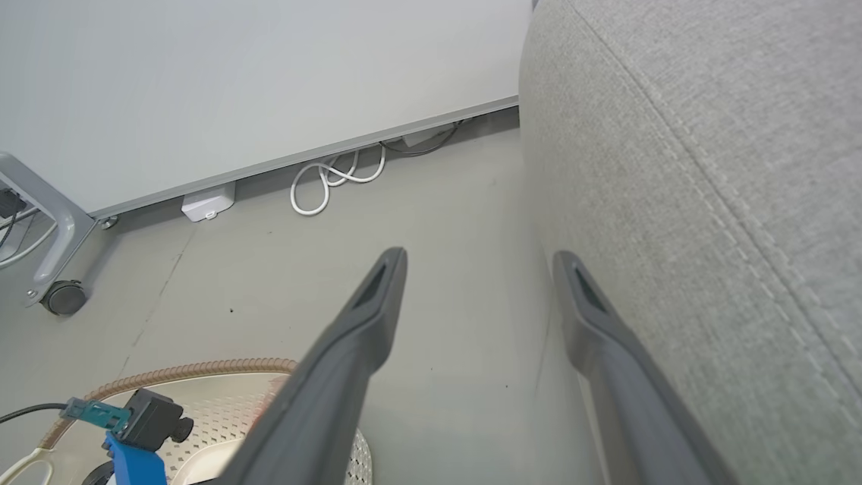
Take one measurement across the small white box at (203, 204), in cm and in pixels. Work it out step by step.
Real size ≈ 10.0 cm
Opposite edges: (182, 211), (233, 196)
Apparent size = √((233 − 182)² + (211 − 196)²) = 53 px
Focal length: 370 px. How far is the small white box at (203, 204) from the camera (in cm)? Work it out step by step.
Depth = focal length × real size ÷ apparent size = 370 × 10.0 ÷ 53 = 69.8 cm
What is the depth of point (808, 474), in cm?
8.1
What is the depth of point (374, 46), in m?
0.57
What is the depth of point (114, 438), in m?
0.23
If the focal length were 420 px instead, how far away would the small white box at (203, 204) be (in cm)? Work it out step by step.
Depth = focal length × real size ÷ apparent size = 420 × 10.0 ÷ 53 = 79.2 cm
